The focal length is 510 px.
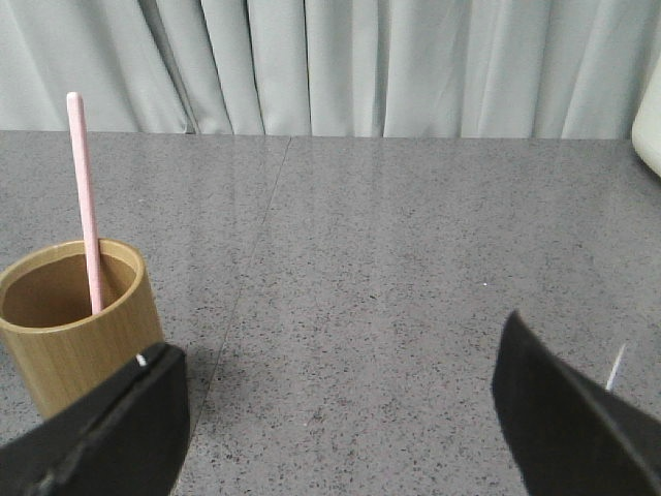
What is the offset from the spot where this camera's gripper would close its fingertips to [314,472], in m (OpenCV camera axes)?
(-0.011, 0.119, 0.210)

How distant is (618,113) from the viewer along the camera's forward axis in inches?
27.99

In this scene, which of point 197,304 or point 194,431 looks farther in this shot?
point 197,304

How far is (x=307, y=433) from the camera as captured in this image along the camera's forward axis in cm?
35.0

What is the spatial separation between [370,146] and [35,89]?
50.1cm

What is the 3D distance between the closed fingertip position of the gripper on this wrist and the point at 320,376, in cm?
28.4

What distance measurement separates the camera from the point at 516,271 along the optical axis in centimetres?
49.2

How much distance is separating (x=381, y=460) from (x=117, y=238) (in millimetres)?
368

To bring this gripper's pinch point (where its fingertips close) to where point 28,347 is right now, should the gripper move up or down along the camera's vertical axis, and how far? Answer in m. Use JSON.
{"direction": "down", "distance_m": 0.025}

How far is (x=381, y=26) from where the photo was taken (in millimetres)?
680

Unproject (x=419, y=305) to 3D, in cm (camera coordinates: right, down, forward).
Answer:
(8.3, 6.2, 45.4)

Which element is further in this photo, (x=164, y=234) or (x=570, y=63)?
(x=570, y=63)

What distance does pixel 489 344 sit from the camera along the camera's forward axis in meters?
0.415

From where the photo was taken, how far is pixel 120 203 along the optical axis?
23.99 inches

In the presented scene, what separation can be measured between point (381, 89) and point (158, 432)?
688 millimetres

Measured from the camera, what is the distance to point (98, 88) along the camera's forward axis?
0.749 metres

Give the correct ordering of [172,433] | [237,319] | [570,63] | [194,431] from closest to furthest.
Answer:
1. [172,433]
2. [194,431]
3. [237,319]
4. [570,63]

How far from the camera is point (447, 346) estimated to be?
16.27 inches

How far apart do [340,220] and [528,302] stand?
21.5cm

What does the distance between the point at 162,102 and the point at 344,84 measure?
0.886 ft

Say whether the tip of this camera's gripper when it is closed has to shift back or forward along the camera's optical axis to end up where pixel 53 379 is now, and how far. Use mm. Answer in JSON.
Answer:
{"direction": "forward", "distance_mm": 157}

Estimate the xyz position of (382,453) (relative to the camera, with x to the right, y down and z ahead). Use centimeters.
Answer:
(3.7, 14.3, 33.8)

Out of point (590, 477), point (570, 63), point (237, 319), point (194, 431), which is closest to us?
point (590, 477)

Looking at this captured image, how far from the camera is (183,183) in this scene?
648mm

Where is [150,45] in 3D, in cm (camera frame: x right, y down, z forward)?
(-23.8, -25.6, 69.1)

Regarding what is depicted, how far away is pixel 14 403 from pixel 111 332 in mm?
169

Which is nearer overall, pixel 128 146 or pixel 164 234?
pixel 164 234
